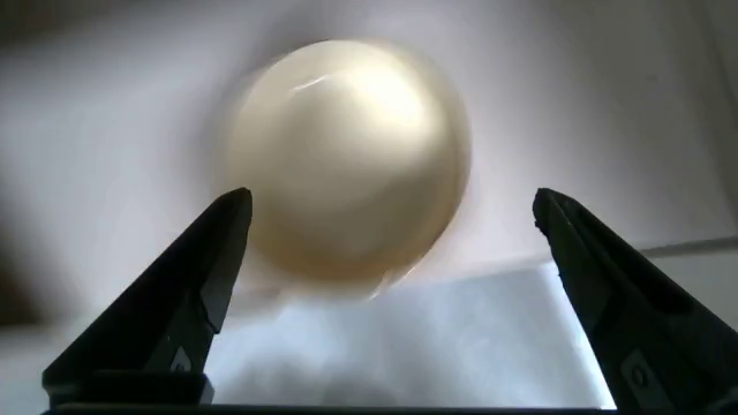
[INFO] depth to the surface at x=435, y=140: 27.0cm
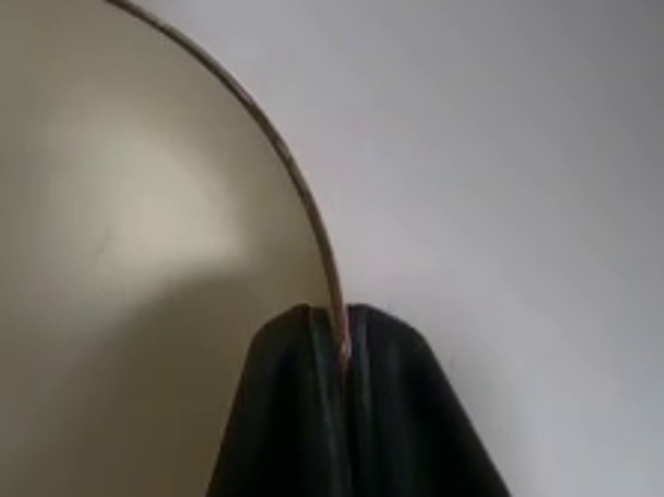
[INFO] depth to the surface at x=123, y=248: 16.8cm
